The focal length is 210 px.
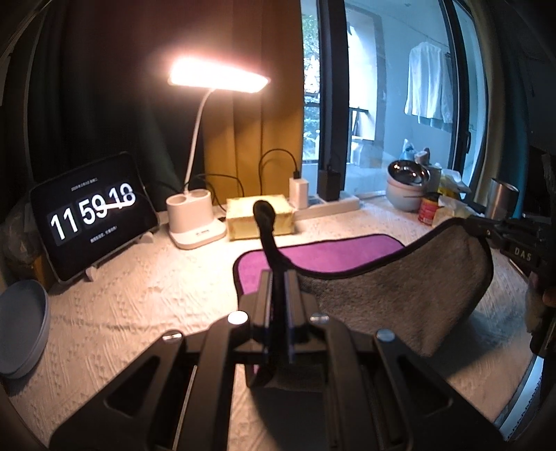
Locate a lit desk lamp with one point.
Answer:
(194, 226)

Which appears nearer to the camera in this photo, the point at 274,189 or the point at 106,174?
the point at 106,174

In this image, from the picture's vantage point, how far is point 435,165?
50.4 cm

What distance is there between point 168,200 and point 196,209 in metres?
0.061

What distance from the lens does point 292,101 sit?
0.400 metres

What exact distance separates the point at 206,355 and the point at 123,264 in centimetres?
34.7

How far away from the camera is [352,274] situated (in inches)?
6.59

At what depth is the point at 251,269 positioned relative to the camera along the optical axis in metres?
0.306

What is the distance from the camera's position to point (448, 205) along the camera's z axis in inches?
13.95

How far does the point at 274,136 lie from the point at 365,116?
87.44 inches

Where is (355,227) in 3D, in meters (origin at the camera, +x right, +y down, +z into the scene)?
(0.167, 0.005, 0.428)

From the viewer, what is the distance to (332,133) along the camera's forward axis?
585mm

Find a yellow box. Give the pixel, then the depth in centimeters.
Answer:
(243, 219), 36.8 centimeters

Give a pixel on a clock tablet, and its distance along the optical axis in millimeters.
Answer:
[93, 215], 282 millimeters

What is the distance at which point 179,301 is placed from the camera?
0.246 m

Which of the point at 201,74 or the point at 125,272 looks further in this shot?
the point at 125,272

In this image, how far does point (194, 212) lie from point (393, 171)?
492 millimetres

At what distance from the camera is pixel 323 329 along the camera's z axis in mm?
71

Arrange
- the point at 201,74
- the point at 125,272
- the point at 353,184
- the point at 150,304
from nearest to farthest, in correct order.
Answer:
the point at 201,74 → the point at 150,304 → the point at 125,272 → the point at 353,184

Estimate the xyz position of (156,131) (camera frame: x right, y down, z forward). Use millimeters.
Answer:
(-248, -194, 360)
